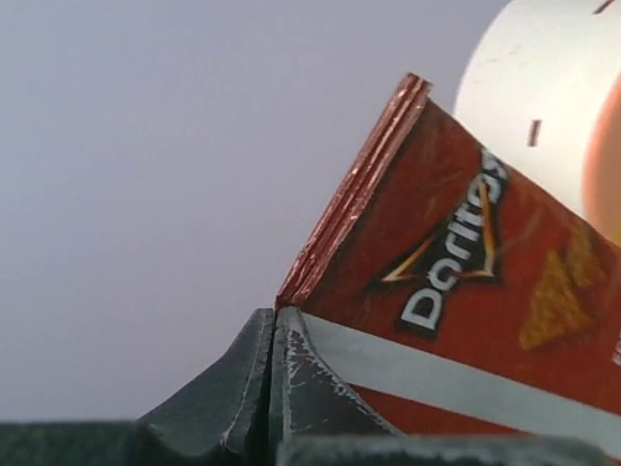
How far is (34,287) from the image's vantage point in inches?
22.90

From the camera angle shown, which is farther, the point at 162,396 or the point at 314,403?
the point at 162,396

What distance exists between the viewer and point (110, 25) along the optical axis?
50.8 centimetres

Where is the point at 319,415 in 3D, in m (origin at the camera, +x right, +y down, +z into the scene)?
(0.001, 0.025, 0.079)

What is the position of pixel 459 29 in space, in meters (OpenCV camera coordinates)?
(0.179, -0.244, 0.677)

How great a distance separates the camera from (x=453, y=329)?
16.8 cm

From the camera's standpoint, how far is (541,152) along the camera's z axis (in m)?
0.468

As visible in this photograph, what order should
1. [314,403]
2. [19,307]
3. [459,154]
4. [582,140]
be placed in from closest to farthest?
[314,403]
[459,154]
[582,140]
[19,307]

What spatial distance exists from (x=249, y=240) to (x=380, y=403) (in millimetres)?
527

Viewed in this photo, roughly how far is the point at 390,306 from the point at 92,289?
1.716 ft

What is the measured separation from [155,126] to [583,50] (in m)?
0.393

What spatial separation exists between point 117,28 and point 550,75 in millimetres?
381

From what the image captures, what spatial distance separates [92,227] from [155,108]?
0.456 feet

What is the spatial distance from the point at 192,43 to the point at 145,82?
6.0 centimetres

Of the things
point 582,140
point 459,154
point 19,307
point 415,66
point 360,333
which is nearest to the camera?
point 360,333

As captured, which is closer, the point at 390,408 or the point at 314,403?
the point at 314,403

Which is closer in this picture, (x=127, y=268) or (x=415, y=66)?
(x=127, y=268)

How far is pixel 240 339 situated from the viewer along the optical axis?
117mm

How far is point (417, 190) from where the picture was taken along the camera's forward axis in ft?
0.550

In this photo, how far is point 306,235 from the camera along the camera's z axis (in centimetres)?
70.3

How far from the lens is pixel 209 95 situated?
0.580m

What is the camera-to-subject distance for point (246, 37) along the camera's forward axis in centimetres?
57.1

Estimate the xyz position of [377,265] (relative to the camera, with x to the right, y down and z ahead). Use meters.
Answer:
(0.019, 0.009, 0.159)
